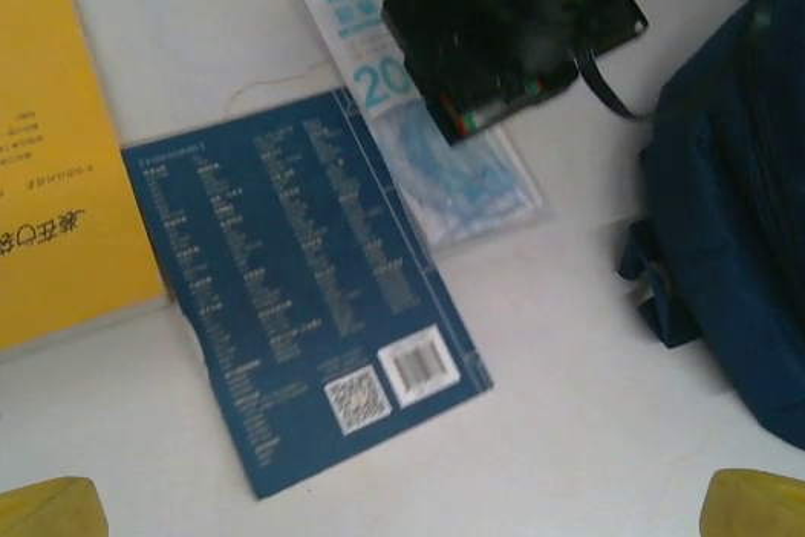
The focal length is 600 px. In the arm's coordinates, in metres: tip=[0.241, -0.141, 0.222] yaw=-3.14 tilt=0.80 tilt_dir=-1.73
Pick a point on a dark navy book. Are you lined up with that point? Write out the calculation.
Dark navy book: at (302, 282)
Going straight down, the gripper lands at: (334, 485)
Error right in the picture ~ -0.019 m
Error up in the picture ~ 0.098 m
Picture right, in the arm's axes = (cos(yaw), sin(yaw)) = (cos(-3.14), sin(-3.14)) = (-1.000, -0.002)
Picture up, in the arm's axes = (-sin(yaw), cos(yaw)) = (0.002, -1.000)
Move = error right * picture right + error up * picture up = -0.019 * (-1.000, -0.002) + 0.098 * (0.002, -1.000) = (0.019, -0.098) m
New position = tip + move = (0.241, -0.141) + (0.019, -0.098) = (0.260, -0.239) m
Distance to move = sqrt(0.019**2 + (-0.098)**2) = 0.100 m
Lined up (within 0.02 m)? 0.100 >= 0.02, so no
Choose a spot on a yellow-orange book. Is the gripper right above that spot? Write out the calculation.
Yellow-orange book: at (0, 159)
Going straight down, the gripper lands at: (334, 485)
Error right in the picture ~ -0.169 m
Error up in the picture ~ 0.152 m
Picture right, in the arm's axes = (cos(yaw), sin(yaw)) = (cos(-3.14), sin(-3.14)) = (-1.000, -0.002)
Picture up, in the arm's axes = (-sin(yaw), cos(yaw)) = (0.002, -1.000)
Move = error right * picture right + error up * picture up = -0.169 * (-1.000, -0.002) + 0.152 * (0.002, -1.000) = (0.169, -0.152) m
New position = tip + move = (0.241, -0.141) + (0.169, -0.152) = (0.410, -0.293) m
Distance to move = sqrt(0.169**2 + (-0.152)**2) = 0.227 m
Lined up (within 0.02 m)? 0.227 >= 0.02, so no
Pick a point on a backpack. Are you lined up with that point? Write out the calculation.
Backpack: at (788, 175)
Going straight down, the gripper lands at: (334, 485)
Error right in the picture ~ 0.208 m
Error up in the picture ~ 0.139 m
Picture right, in the arm's axes = (cos(yaw), sin(yaw)) = (cos(-3.14), sin(-3.14)) = (-1.000, -0.002)
Picture up, in the arm's axes = (-sin(yaw), cos(yaw)) = (0.002, -1.000)
Move = error right * picture right + error up * picture up = 0.208 * (-1.000, -0.002) + 0.139 * (0.002, -1.000) = (-0.208, -0.139) m
New position = tip + move = (0.241, -0.141) + (-0.208, -0.139) = (0.033, -0.280) m
Distance to move = sqrt((-0.208)**2 + (-0.139)**2) = 0.250 m
Lined up (within 0.02 m)? 0.250 >= 0.02, so no
